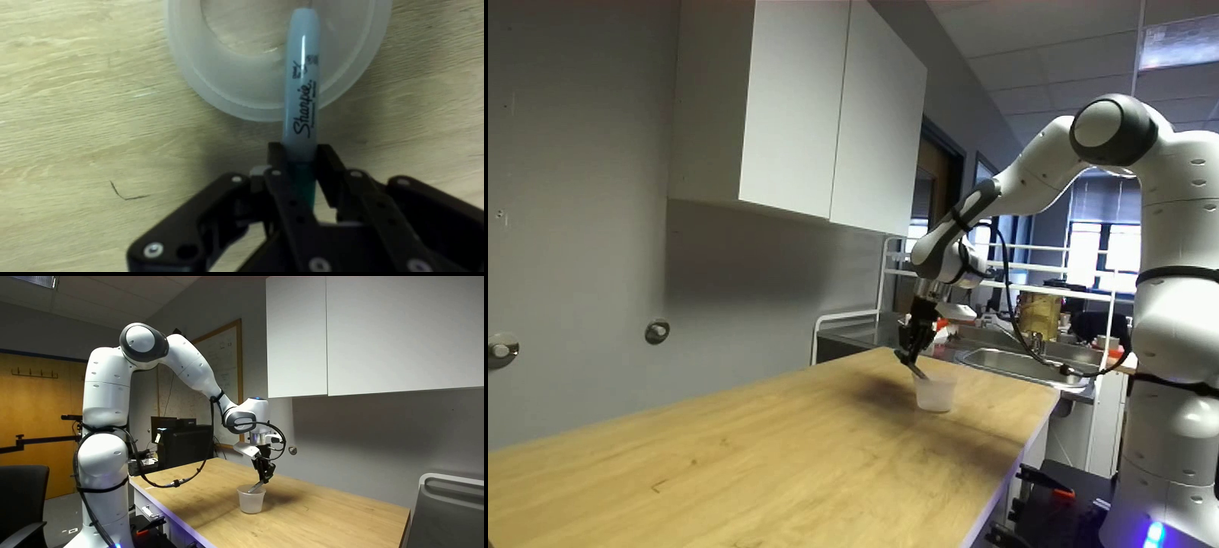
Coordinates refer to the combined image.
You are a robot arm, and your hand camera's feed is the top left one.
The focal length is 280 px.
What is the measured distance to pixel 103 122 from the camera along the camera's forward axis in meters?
0.239

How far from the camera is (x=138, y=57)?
8.48 inches

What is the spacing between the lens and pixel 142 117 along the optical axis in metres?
0.240

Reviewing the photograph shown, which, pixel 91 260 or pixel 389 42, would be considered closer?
pixel 389 42

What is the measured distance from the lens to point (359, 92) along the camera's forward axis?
25.1cm

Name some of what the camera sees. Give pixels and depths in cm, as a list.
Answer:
- marker (302,85): 15.4 cm

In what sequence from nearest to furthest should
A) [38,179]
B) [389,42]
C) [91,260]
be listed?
[389,42] → [38,179] → [91,260]

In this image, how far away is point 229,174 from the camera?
121mm

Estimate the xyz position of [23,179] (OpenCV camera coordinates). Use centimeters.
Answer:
(-20.3, 3.9, 25.6)

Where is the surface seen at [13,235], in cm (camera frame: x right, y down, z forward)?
(-23.7, 10.1, 28.6)

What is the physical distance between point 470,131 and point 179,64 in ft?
0.983

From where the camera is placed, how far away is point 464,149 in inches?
11.63

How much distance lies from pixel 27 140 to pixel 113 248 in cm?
14.7

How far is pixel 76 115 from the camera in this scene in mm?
233

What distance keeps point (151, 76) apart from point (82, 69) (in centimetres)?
5.2

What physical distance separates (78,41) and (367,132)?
262 mm

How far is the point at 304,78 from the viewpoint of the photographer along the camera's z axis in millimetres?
154

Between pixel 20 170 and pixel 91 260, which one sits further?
pixel 91 260
